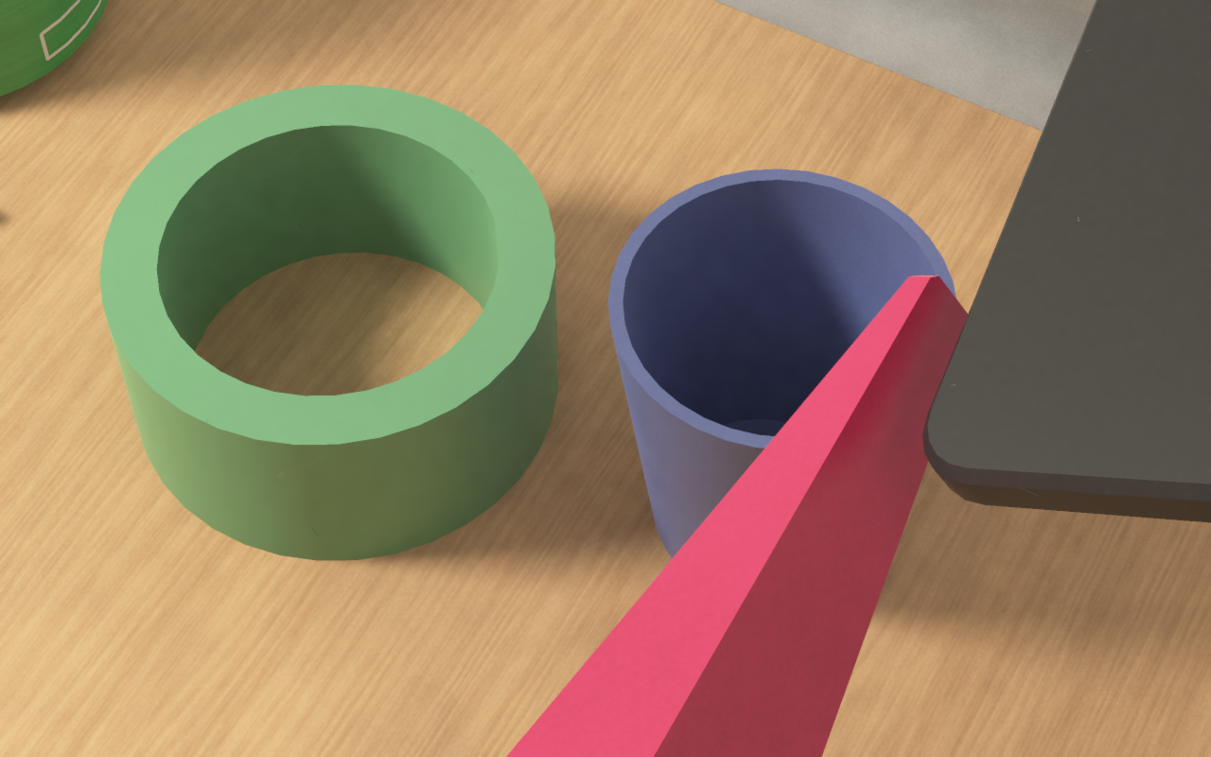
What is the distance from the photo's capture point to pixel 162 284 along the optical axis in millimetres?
536

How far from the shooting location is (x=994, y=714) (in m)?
0.52

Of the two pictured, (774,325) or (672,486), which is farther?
(774,325)

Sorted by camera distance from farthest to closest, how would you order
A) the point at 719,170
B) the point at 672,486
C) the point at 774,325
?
1. the point at 719,170
2. the point at 774,325
3. the point at 672,486

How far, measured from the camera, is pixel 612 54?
0.63 meters

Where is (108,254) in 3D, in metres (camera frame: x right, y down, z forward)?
(-0.111, -0.028, 0.531)

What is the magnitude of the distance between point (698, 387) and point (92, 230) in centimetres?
16.3

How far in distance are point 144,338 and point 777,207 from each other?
0.14 meters

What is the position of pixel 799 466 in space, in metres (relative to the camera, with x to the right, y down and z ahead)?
(0.025, 0.011, 0.310)

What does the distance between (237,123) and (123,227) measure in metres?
0.04

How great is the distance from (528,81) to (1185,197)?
0.33 m

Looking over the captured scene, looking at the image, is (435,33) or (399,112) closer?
(399,112)

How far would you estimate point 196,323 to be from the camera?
0.57 metres

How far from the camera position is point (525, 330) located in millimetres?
519

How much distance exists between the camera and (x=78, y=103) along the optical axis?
0.62 metres

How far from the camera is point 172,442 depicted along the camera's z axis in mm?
525

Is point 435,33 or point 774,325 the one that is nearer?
point 774,325

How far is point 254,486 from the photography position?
0.52 metres

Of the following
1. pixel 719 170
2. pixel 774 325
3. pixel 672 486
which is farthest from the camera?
pixel 719 170

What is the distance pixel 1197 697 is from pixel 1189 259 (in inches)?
9.55

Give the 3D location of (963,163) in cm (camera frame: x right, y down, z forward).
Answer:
(9.1, -5.5, 60.9)

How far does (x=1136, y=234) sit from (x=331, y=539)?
0.27 meters

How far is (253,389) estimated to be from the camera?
51.0 cm
